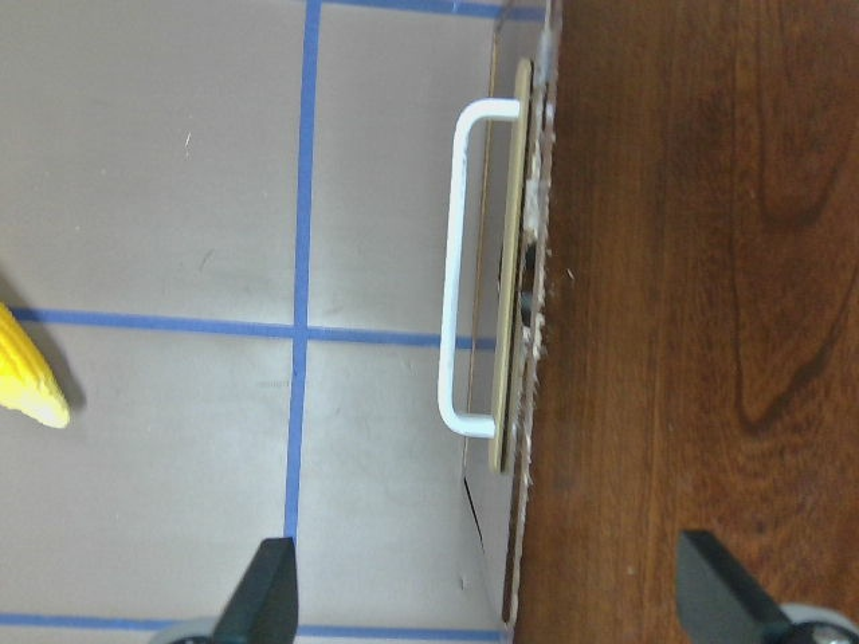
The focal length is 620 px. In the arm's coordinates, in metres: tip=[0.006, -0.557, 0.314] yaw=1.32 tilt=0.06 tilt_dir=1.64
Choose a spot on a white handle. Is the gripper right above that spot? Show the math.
White handle: at (475, 425)
Spot straight below the gripper: (441, 408)
Offset right in the picture ≈ 0.018 m
Offset up in the picture ≈ -0.010 m
Picture right, in the arm's axes = (cos(yaw), sin(yaw)) = (cos(1.32), sin(1.32)) = (0.248, 0.969)
Picture up, in the arm's axes = (-sin(yaw), cos(yaw)) = (-0.969, 0.248)
Move = offset right × picture right + offset up × picture up = 0.018 × (0.248, 0.969) + (-0.010) × (-0.969, 0.248) = (0.014, 0.015) m
Goal = tip + move = (0.006, -0.557) + (0.014, 0.015) = (0.020, -0.542) m
Length of the move = √(0.014² + 0.015²) = 0.021 m
Lined up (within 0.02 m)? 0.021 ≥ 0.02, so no
